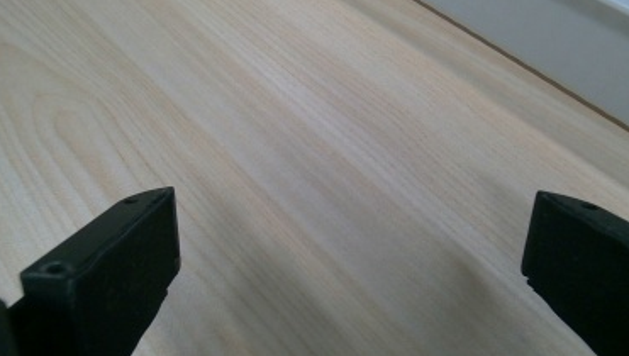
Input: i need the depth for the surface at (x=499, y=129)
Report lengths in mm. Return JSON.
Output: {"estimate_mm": 130}
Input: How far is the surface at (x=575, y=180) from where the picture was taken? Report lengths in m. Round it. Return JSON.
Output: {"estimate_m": 0.12}
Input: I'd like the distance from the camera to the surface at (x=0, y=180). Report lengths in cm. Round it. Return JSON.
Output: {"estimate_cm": 13}
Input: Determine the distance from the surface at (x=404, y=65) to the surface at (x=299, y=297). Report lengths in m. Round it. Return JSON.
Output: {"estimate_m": 0.09}
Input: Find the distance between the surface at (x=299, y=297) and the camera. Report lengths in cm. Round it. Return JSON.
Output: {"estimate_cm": 11}
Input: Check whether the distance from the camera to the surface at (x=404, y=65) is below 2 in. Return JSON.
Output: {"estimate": false}
